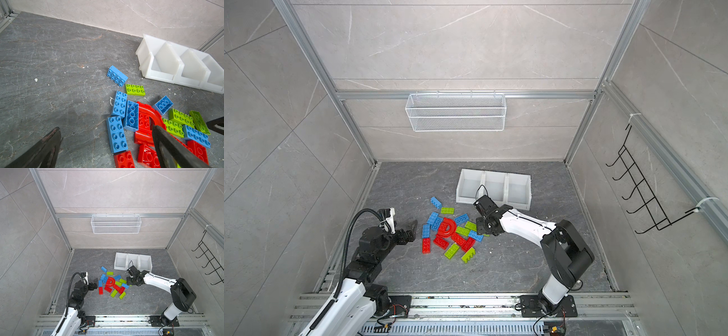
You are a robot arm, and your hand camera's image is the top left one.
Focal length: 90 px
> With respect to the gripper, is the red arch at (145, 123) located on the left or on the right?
right
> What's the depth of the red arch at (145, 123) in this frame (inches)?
9 in
